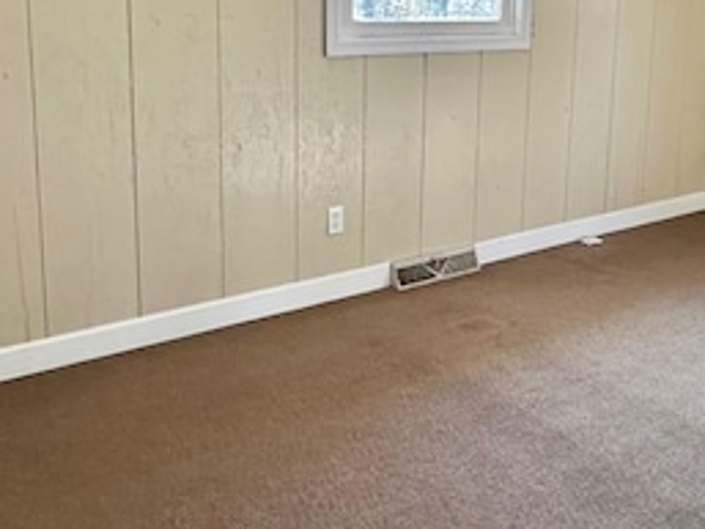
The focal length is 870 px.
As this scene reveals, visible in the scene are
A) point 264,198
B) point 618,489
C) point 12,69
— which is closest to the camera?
point 618,489

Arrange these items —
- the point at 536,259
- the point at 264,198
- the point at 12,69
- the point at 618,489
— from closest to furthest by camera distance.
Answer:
the point at 618,489
the point at 12,69
the point at 264,198
the point at 536,259

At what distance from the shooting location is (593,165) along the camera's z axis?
4.41 m

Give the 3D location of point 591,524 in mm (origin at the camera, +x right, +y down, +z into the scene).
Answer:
(629, 670, 2318)

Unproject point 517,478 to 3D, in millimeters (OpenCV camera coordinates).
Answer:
(476, 593, 2536)

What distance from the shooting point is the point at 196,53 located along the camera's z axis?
3221 millimetres

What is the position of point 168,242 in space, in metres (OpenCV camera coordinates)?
(-0.63, -0.10, 3.40)

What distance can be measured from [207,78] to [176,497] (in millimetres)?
1456

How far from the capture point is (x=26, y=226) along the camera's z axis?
314 centimetres

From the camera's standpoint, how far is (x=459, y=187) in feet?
13.1

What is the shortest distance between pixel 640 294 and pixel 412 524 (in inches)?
73.0

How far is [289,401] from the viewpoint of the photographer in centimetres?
302

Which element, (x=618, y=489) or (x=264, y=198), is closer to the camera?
(x=618, y=489)

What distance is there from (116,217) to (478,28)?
5.46 feet

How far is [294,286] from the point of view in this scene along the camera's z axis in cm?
370

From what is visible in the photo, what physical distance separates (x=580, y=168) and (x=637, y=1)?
930 millimetres

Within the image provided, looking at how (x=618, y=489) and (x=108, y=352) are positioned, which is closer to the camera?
(x=618, y=489)

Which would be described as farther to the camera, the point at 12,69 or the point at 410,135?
the point at 410,135

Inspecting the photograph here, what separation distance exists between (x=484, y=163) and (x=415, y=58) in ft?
2.12

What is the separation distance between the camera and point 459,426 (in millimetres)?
2820

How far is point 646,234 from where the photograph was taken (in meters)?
4.55

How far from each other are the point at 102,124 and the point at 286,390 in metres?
1.09

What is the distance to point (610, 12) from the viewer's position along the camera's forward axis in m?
4.14
